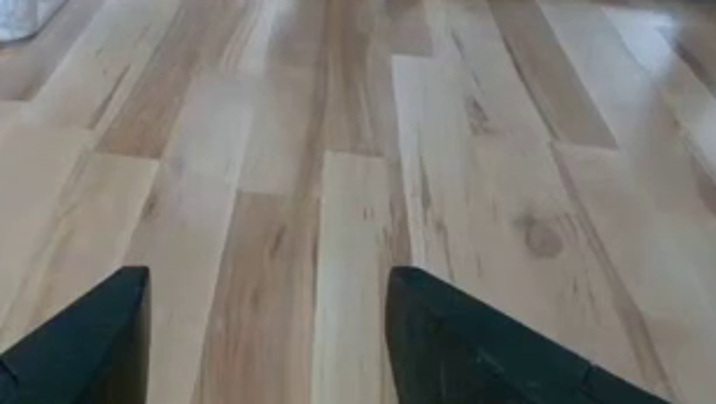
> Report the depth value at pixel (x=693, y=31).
0.680 m
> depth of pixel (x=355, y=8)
0.625 m
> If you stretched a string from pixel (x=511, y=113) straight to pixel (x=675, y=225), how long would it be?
0.123 m
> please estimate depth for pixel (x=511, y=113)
0.507 m
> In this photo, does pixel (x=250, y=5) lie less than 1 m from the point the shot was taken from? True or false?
True
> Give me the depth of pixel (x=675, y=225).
0.429 m
